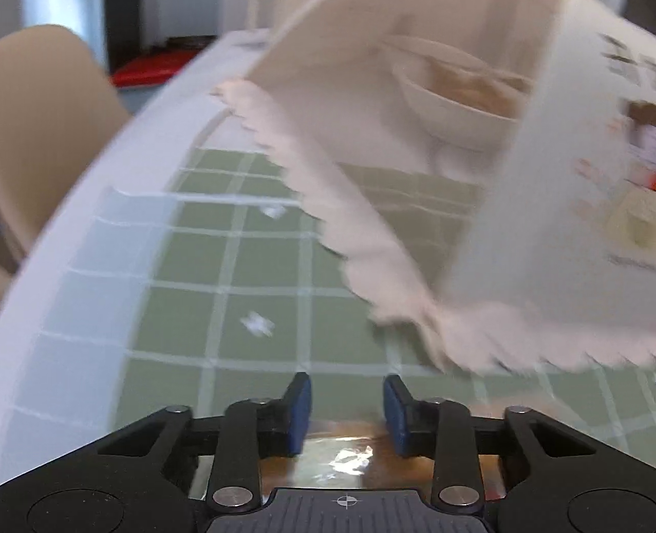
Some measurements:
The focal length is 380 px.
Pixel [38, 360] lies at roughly 17.2cm from the camera.
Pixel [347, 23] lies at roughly 40.8cm from the camera.
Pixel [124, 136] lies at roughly 35.1cm from the camera.
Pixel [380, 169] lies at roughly 33.0cm from the camera.
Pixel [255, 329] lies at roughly 20.9cm from the camera.
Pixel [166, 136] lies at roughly 35.4cm from the camera.
